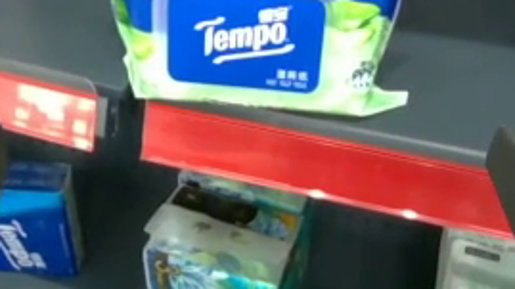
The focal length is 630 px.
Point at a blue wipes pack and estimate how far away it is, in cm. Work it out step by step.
Location: (251, 10)
Edge pixels: (115, 12), (390, 26)
Apparent size = sqrt((390 - 115)**2 + (26 - 12)**2) = 275 px
Actual size ~ 17.2 cm
Depth = focal length * actual size / apparent size = 630 * 17.2 / 275 = 39.4 cm
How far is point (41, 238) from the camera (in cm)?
74.2
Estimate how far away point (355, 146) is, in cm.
38.9
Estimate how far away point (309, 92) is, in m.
0.387
